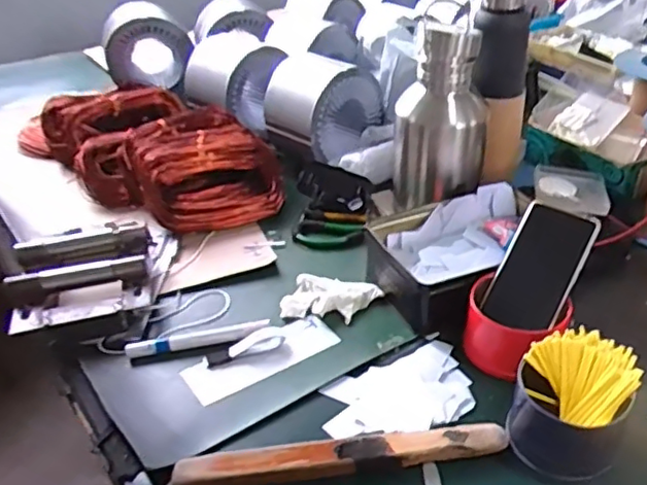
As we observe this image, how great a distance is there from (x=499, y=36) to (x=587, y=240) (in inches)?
13.26

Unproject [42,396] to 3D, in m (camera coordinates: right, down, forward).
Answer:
(-0.684, 0.387, 1.624)

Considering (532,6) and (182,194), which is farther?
(532,6)

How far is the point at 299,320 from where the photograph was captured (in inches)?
27.14

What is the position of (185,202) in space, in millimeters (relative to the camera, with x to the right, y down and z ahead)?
(-185, -53, 903)

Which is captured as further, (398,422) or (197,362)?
(197,362)

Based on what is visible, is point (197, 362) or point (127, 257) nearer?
point (197, 362)

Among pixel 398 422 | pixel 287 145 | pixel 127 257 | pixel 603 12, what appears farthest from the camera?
pixel 603 12

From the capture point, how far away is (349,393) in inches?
23.44

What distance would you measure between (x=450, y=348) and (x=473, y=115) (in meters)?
0.313

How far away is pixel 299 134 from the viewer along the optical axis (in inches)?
40.48

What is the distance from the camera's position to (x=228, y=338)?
0.674 meters

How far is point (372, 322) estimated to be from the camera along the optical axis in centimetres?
68.0

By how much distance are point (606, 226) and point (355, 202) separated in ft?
1.103

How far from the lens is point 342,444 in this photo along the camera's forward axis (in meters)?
0.521

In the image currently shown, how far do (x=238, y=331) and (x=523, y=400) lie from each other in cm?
31.3

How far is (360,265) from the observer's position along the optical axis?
0.776 m

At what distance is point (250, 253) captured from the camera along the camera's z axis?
2.662 feet

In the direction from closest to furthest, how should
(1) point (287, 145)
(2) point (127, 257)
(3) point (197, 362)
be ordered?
(3) point (197, 362), (2) point (127, 257), (1) point (287, 145)

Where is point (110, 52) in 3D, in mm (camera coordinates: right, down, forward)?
(-356, -321, 1168)

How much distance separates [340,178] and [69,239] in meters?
0.349

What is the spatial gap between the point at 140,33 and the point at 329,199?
0.534 metres

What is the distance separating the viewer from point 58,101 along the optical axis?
3.554 feet
